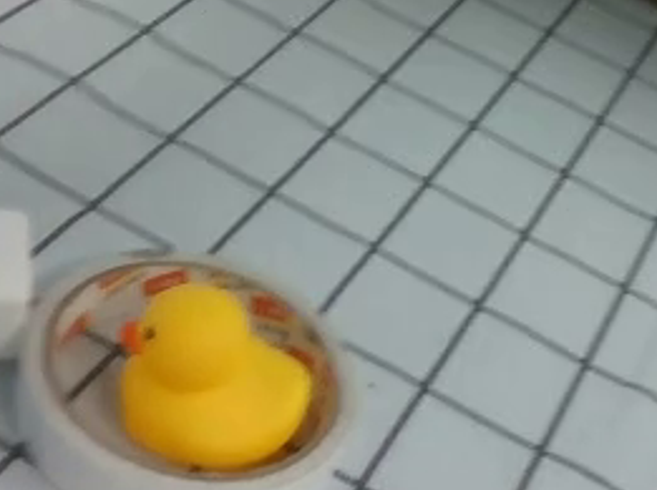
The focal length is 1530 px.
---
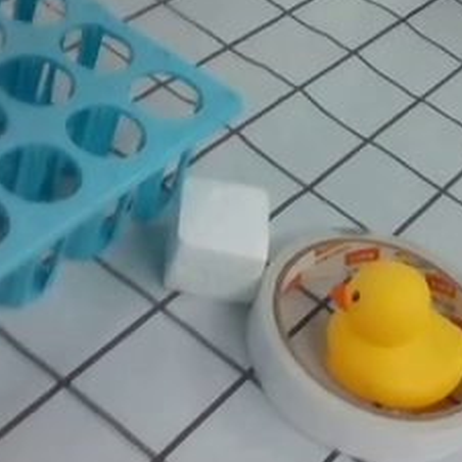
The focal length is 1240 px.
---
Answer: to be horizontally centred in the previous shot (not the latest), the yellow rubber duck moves right.
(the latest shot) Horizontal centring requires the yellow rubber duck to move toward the left.
